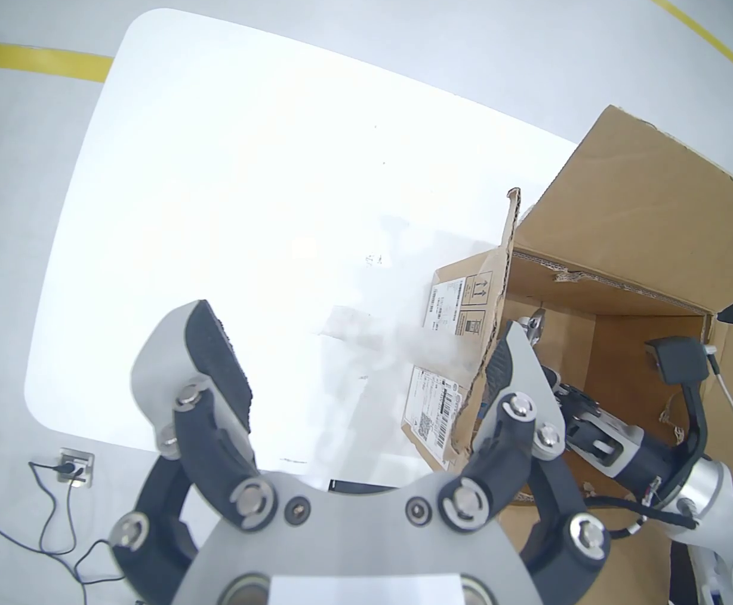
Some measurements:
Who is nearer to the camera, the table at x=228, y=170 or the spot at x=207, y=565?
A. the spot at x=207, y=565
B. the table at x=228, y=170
A. the spot at x=207, y=565

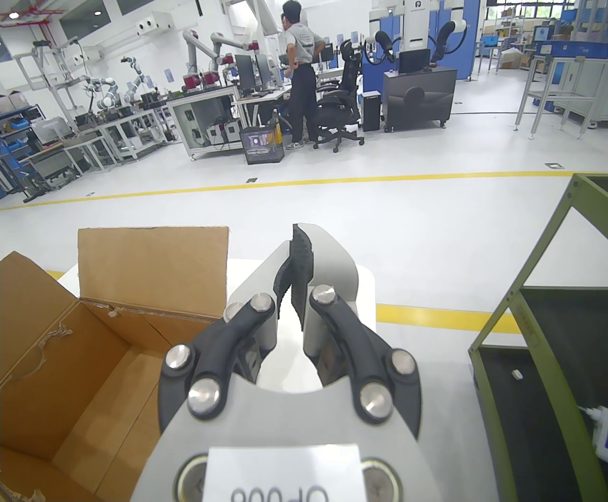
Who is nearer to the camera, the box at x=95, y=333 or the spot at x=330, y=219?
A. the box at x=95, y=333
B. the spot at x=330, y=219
A. the box at x=95, y=333

